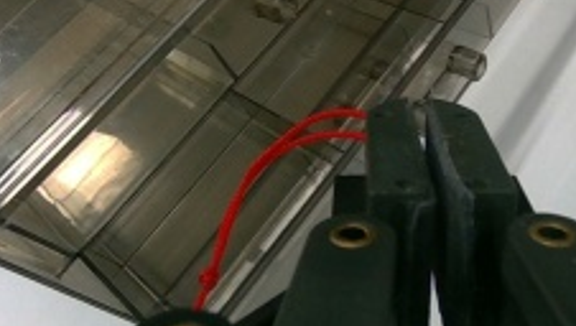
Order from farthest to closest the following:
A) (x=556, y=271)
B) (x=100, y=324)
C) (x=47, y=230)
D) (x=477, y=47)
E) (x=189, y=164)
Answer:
1. (x=100, y=324)
2. (x=189, y=164)
3. (x=477, y=47)
4. (x=47, y=230)
5. (x=556, y=271)

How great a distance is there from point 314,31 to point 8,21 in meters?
0.119

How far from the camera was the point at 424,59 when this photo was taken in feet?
0.546

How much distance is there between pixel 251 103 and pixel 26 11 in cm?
9.8

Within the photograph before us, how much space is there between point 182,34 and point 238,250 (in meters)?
0.089

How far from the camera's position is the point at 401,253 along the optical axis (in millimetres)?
78

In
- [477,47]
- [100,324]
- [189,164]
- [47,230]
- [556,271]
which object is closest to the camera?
[556,271]

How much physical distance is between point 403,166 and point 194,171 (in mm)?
144

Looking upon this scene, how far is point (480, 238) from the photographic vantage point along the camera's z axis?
0.243 feet

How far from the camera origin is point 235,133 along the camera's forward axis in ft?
0.717

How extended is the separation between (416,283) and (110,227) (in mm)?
126

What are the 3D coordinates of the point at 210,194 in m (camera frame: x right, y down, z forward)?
(-0.028, 0.011, 0.217)

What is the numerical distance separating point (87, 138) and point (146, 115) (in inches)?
0.70

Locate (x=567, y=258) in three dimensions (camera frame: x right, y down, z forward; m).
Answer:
(0.033, 0.011, 0.062)

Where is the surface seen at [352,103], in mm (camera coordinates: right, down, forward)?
(26, -24, 221)

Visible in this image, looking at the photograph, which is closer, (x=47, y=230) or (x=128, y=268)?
(x=47, y=230)

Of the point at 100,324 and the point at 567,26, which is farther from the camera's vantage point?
the point at 100,324

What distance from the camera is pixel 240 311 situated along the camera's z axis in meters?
0.154

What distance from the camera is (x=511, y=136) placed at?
216mm

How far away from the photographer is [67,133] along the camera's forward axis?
0.156 m

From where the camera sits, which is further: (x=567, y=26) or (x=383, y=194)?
(x=567, y=26)

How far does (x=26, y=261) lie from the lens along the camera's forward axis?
0.164 metres

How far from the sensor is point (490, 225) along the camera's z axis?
0.240 feet
